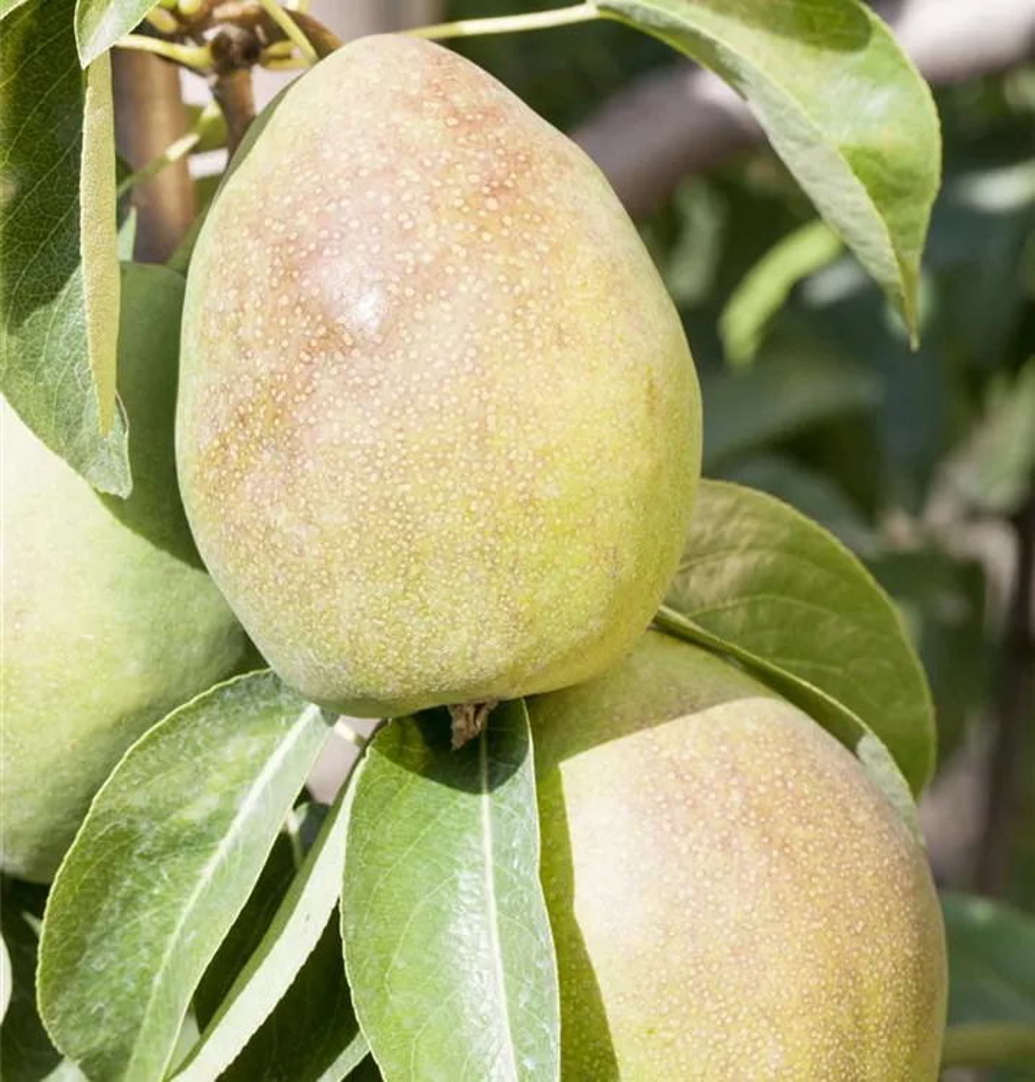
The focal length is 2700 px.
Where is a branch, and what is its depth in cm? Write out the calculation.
Location: (149, 140)
Endpoints: (140, 52), (166, 258)
Apparent size = sqrt((166 - 140)**2 + (258 - 52)**2) = 208 px
True size ~ 3.1 cm
Depth = focal length * true size / apparent size = 2700 * 3.1 / 208 = 40.2 cm
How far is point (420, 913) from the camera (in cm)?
34.2
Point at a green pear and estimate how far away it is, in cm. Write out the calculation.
Location: (431, 394)
Endpoints: (379, 36), (477, 700)
Apparent size = sqrt((477 - 379)**2 + (700 - 36)**2) = 671 px
True size ~ 8.3 cm
Depth = focal length * true size / apparent size = 2700 * 8.3 / 671 = 33.4 cm
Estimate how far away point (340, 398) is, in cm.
32.6
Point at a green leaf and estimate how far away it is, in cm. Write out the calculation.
Location: (803, 619)
Endpoints: (696, 498), (933, 763)
Apparent size = sqrt((933 - 696)**2 + (763 - 498)**2) = 356 px
True size ~ 5.3 cm
Depth = focal length * true size / apparent size = 2700 * 5.3 / 356 = 40.2 cm
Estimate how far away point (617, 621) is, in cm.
34.0
